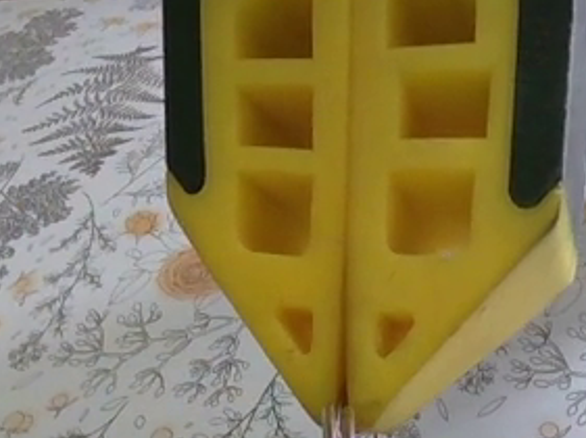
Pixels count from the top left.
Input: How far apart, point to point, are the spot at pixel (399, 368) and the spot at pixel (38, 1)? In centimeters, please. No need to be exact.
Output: 70 cm
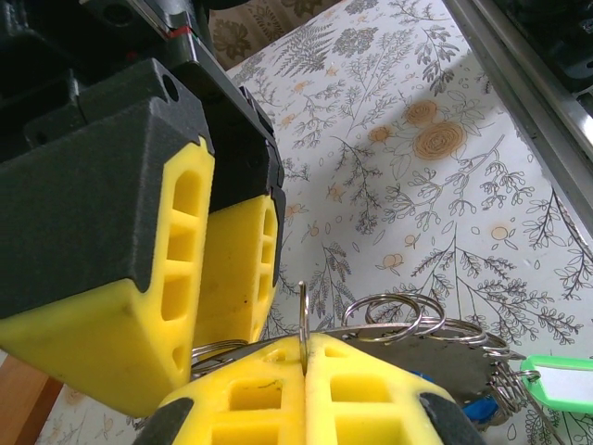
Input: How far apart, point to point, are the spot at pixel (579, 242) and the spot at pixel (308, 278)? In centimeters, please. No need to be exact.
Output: 17 cm
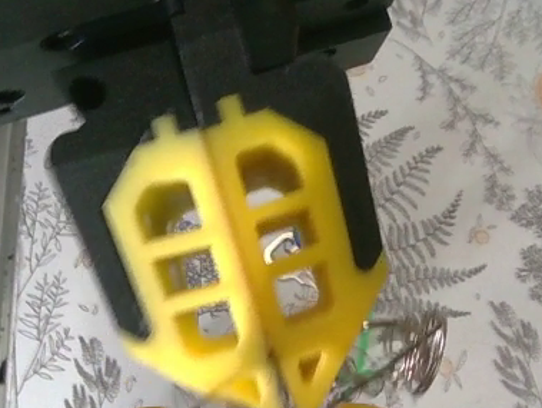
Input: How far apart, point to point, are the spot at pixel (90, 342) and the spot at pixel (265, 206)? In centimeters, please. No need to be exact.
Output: 19 cm
